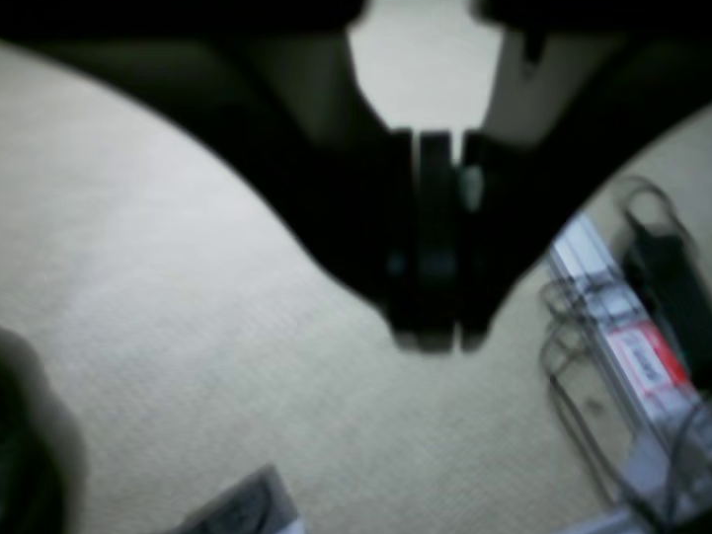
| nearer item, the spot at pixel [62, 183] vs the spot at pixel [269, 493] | The spot at pixel [269, 493]. |
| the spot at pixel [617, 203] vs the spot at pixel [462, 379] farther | The spot at pixel [617, 203]. |
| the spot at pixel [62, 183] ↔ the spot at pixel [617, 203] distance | 79.3 centimetres. |
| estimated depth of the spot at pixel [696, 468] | 39.5 centimetres. |
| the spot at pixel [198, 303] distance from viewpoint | 66.7 centimetres. |
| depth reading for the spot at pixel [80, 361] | 64.3 centimetres. |
